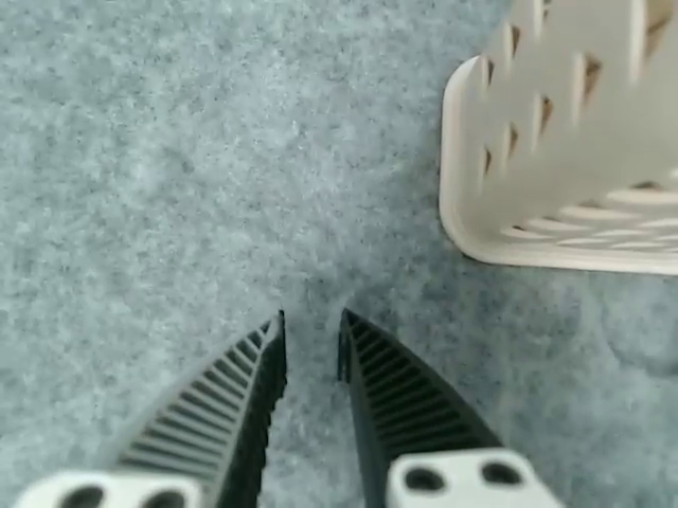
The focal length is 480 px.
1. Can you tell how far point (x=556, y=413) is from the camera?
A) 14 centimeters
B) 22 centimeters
A
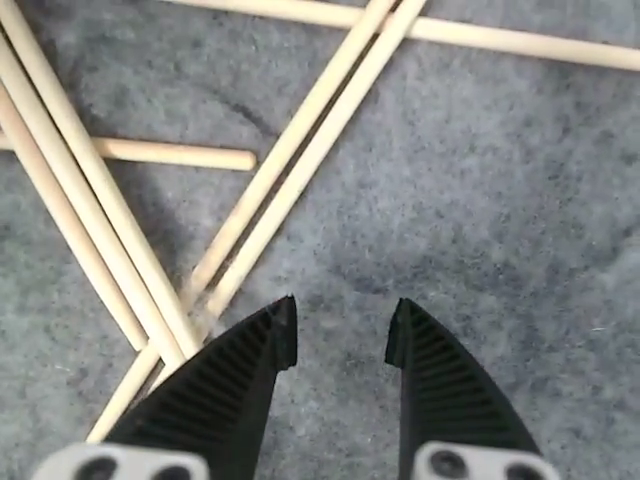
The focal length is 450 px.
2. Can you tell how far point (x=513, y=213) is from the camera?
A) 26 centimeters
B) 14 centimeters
B
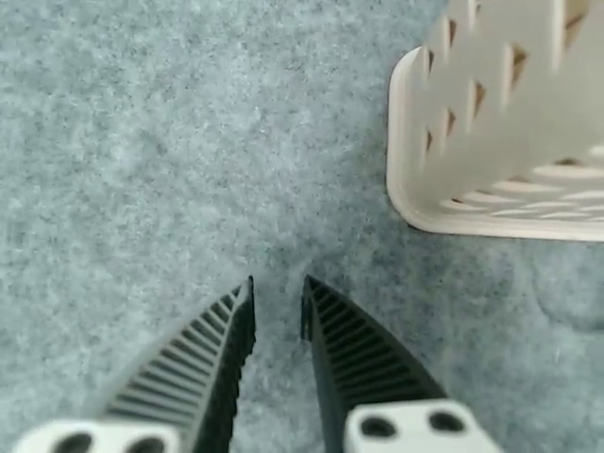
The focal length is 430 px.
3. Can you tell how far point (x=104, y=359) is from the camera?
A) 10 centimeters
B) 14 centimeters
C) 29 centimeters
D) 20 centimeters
B
